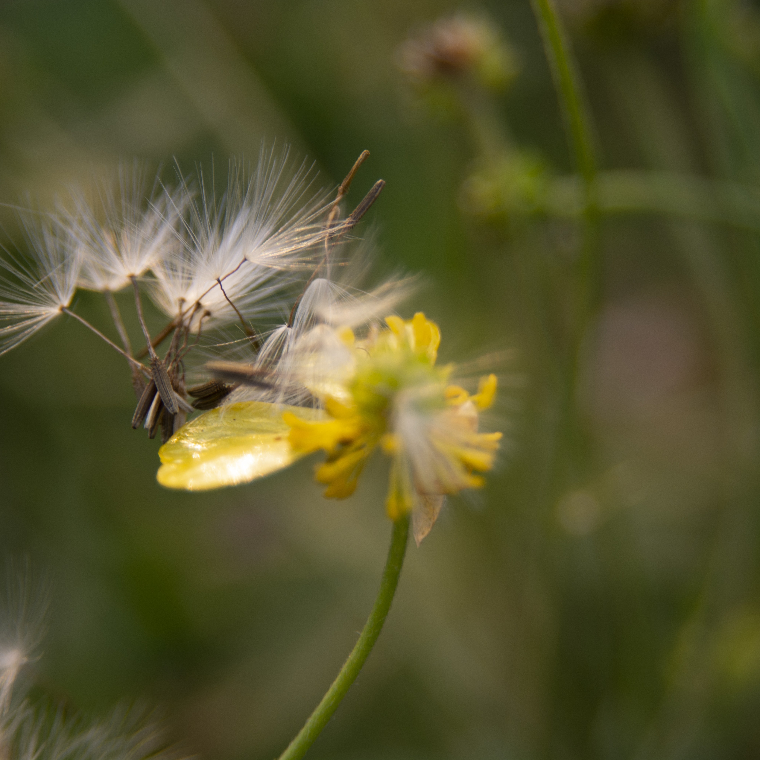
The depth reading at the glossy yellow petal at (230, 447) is 6.0 centimeters.
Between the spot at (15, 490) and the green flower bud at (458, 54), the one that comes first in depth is the green flower bud at (458, 54).
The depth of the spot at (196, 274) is 7.1 centimeters.
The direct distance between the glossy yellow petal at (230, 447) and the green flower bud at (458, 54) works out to 5.1 centimeters.
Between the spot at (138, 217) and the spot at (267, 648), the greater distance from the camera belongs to the spot at (267, 648).
